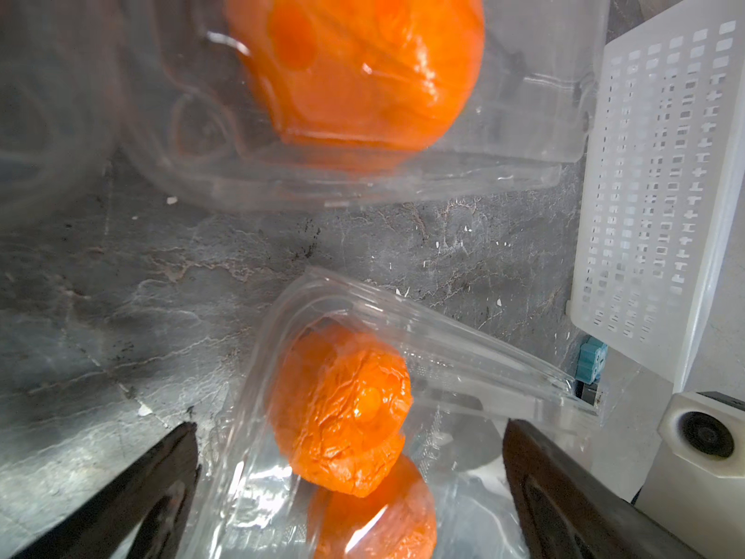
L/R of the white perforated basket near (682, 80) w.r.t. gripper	right
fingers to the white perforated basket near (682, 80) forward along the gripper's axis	22.0 cm
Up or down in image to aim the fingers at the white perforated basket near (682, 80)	up
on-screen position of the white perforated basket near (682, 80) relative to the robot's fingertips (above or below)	above
